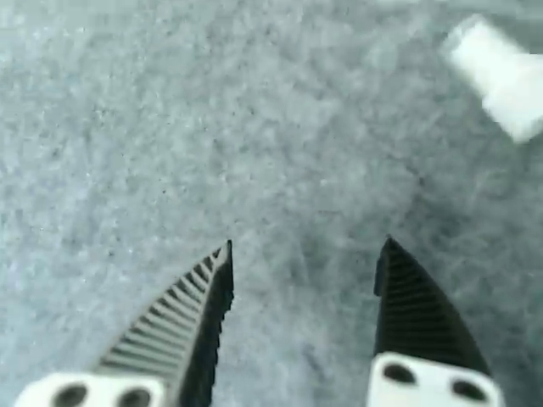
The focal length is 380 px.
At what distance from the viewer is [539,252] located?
12.6cm

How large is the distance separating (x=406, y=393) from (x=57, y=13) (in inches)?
9.06

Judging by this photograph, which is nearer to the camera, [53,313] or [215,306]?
[215,306]

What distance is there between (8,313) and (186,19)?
159 millimetres

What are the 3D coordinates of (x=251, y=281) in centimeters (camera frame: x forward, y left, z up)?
(15.0, 0.8, -2.9)

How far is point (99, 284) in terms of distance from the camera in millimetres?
168

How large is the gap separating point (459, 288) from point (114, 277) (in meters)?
0.14

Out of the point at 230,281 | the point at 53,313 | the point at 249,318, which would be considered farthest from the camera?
the point at 53,313

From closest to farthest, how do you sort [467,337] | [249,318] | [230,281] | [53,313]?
1. [467,337]
2. [230,281]
3. [249,318]
4. [53,313]

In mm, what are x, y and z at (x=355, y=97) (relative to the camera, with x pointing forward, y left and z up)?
(148, -33, 43)

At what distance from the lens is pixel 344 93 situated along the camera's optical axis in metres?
0.15

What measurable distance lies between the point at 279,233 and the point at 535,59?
0.332 ft

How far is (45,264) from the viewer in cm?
17.7

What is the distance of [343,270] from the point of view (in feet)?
0.46

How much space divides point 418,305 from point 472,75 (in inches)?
3.40

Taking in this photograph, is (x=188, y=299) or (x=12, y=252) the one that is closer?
(x=188, y=299)

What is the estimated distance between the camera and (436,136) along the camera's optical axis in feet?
0.45

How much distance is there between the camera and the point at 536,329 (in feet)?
0.41

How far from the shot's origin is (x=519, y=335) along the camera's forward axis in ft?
0.41

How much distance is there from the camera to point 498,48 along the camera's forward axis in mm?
125

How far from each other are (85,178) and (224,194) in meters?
0.07

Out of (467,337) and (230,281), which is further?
(230,281)

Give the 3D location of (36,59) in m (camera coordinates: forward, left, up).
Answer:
(0.197, 0.120, 0.076)
